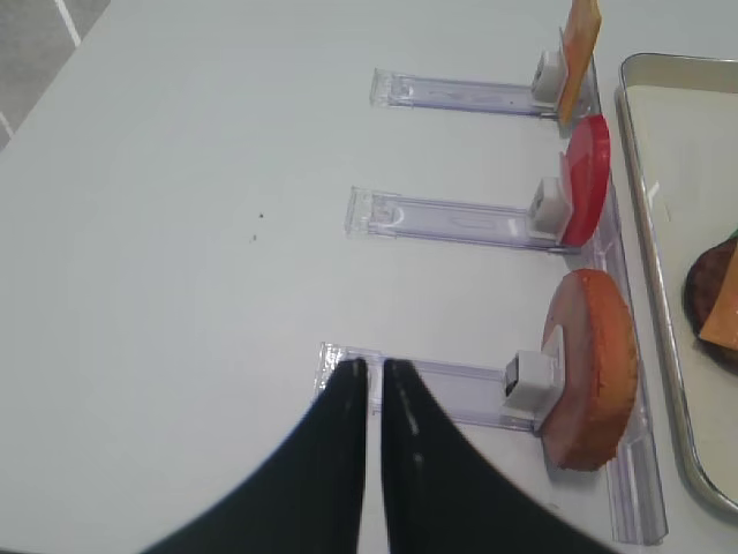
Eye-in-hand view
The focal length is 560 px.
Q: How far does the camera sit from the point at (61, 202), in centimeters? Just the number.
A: 39.6
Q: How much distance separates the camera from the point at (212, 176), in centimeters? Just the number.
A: 41.0
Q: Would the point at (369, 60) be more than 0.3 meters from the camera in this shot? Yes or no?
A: Yes
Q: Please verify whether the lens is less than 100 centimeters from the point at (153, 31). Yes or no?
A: Yes
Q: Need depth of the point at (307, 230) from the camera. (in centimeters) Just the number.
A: 38.0
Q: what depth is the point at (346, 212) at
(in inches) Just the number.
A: 15.3
